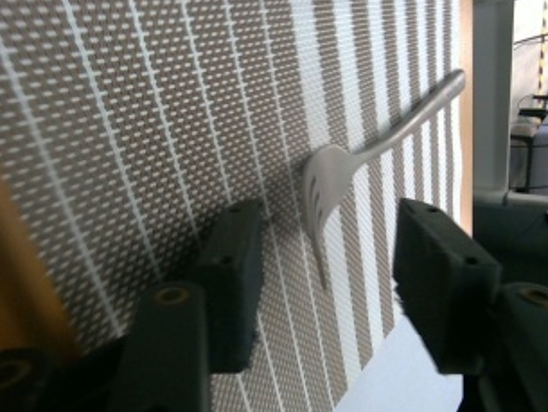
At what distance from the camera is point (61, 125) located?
0.07m

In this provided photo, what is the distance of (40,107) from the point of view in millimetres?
69

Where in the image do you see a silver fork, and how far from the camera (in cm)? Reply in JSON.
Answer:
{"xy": [363, 162], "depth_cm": 14.8}

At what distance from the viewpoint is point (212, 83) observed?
0.09 metres

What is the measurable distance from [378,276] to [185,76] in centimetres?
12.4

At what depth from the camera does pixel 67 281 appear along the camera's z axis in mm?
76

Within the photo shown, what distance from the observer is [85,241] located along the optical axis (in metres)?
0.08

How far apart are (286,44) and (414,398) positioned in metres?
0.21

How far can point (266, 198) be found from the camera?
0.371ft

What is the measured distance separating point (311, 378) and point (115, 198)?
0.340 ft

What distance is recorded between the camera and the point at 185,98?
89 mm

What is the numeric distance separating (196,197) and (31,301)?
1.56 inches

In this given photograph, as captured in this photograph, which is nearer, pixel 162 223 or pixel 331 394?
pixel 162 223

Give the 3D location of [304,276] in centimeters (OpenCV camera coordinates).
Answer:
(1.0, 2.4, 13.2)

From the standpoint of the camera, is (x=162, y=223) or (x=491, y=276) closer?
(x=491, y=276)

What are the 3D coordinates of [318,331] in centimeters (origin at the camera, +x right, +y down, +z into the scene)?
(1.7, 4.7, 14.4)

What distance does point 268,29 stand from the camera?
0.10 meters

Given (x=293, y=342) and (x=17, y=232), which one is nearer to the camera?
(x=17, y=232)
